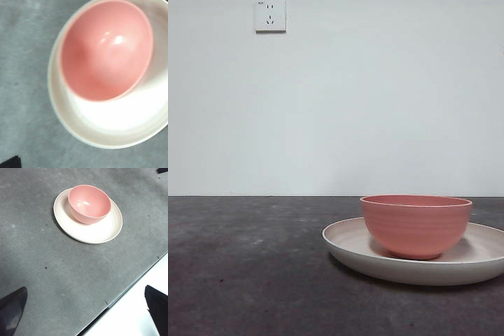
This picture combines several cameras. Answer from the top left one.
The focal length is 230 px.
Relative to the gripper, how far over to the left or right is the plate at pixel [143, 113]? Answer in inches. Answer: right: 1.9
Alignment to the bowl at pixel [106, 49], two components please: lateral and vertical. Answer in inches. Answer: left: 0.0; up: 1.2
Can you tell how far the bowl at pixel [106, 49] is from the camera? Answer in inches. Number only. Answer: 12.8
